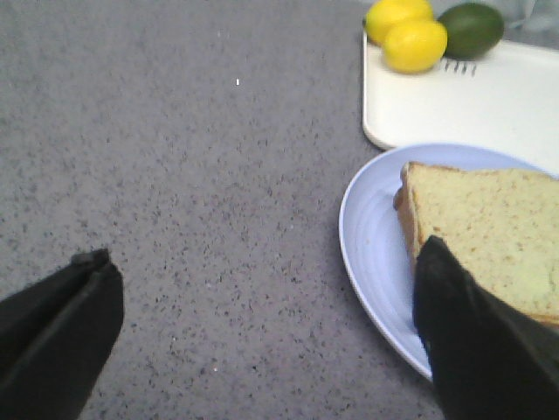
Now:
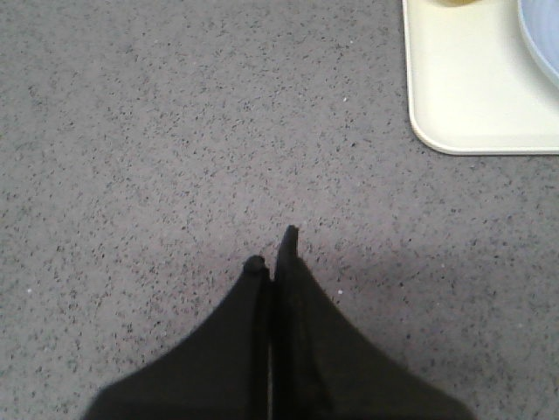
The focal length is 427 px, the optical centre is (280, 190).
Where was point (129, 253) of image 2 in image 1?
[102, 169]
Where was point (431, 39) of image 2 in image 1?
[383, 88]
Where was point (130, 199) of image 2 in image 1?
[114, 133]
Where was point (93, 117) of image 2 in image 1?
[95, 76]
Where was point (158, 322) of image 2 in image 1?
[117, 222]
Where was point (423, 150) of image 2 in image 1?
[370, 149]
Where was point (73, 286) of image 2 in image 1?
[39, 183]
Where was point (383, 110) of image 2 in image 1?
[341, 120]
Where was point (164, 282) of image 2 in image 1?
[131, 194]
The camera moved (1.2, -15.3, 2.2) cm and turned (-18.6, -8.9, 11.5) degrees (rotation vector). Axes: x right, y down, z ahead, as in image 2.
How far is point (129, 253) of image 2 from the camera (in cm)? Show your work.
In image 1: (102, 169)
Lens distortion: small
With the camera's turn undone = (102, 169) rotated by (18.6, 8.9, -11.5) degrees = (153, 59)
Shift in y = 59 - 253 = -194 px
Pixels from centre = 59 - 190 = -131 px
Depth = (focal length × move down - pixels from centre × move ahead) / shift = (427 × (-15.3) - (-131) × 2.2) / (-194) = (-6533.1 - (-288.2)) / (-194) = -6244.9 / (-194) = 32.2 cm
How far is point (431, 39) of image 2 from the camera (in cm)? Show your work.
In image 1: (383, 88)
Lens distortion: small
With the camera's turn undone = (383, 88) rotated by (18.6, 8.9, -11.5) degrees = (436, -119)
Shift in y = -119 - 39 = -158 px
Pixels from centre = -119 - 190 = -309 px
Depth = (focal length × move down - pixels from centre × move ahead) / shift = (427 × (-15.3) - (-309) × 2.2) / (-158) = (-6533.1 - (-679.8)) / (-158) = -5853.3 / (-158) = 37.0 cm
